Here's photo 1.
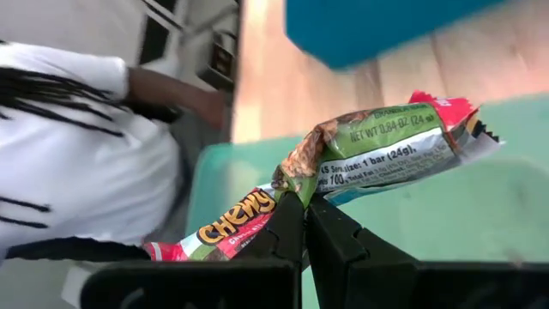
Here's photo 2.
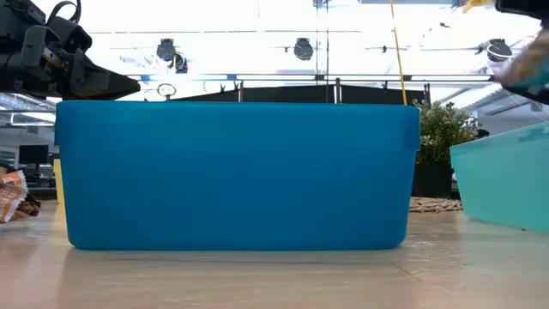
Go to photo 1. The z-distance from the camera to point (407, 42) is 240 mm.
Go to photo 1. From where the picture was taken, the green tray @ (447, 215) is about 188 mm away.
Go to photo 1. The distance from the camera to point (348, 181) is 103 mm.
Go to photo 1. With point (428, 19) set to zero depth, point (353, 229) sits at -142 mm.
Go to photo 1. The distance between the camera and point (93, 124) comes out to 536 mm.
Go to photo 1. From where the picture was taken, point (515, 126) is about 180 mm away.
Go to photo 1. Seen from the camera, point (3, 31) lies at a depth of 1680 mm.
